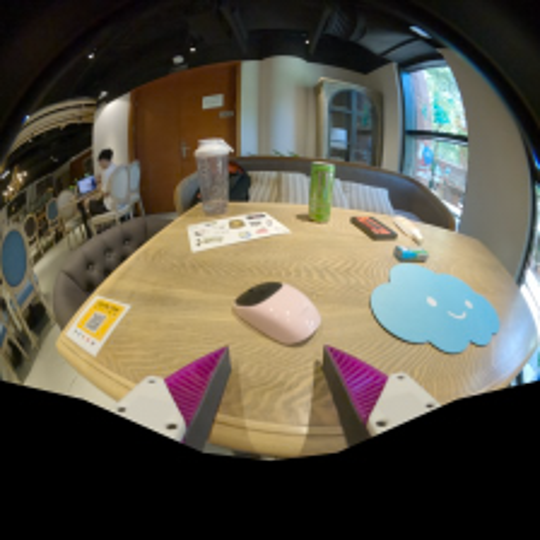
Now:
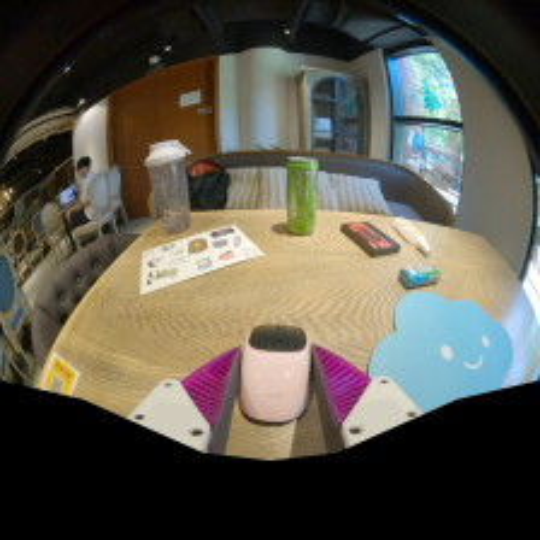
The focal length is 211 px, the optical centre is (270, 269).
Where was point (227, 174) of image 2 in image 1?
[249, 176]
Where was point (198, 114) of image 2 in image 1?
[220, 117]
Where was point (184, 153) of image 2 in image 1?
[227, 150]
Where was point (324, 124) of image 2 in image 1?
[339, 134]
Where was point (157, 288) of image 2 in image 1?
[207, 248]
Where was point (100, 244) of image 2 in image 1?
[132, 225]
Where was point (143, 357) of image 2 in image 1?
[200, 289]
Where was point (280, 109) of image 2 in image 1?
[299, 118]
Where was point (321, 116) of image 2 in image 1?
[337, 127]
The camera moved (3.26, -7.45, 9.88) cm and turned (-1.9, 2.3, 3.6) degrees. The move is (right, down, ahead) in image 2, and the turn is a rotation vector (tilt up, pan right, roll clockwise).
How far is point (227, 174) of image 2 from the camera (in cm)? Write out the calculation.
In image 1: (249, 176)
Lens distortion: too large to triangulate
Depth ≈ 129.5 cm
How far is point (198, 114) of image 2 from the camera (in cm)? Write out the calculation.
In image 1: (220, 117)
Lens distortion: too large to triangulate
Depth ≈ 221.0 cm
